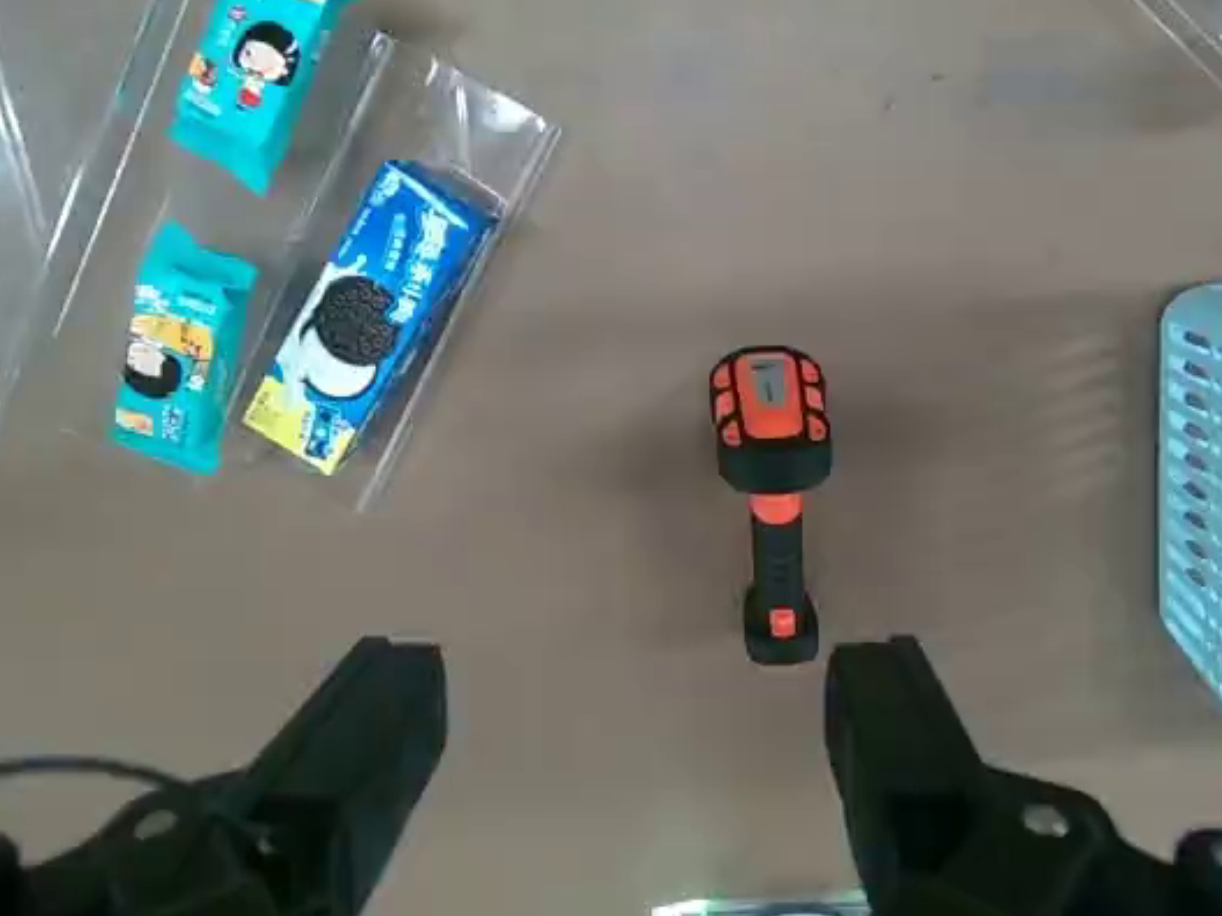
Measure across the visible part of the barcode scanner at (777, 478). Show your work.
Real span ≈ 20.1 cm
Endpoints: (761, 348), (800, 661)
Apparent span = √((800 − 761)² + (661 − 348)²) = 315 px
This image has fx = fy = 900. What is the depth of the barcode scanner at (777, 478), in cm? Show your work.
Depth = focal length × real span / apparent span = 900 × 20.1 / 315 = 57.4 cm
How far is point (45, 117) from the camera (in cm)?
56.0
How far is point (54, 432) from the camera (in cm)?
61.0
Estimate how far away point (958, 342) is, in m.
0.595
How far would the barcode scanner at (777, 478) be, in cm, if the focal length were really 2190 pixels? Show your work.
Depth = focal length × real span / apparent span = 2190 × 20.1 / 315 = 139.7 cm
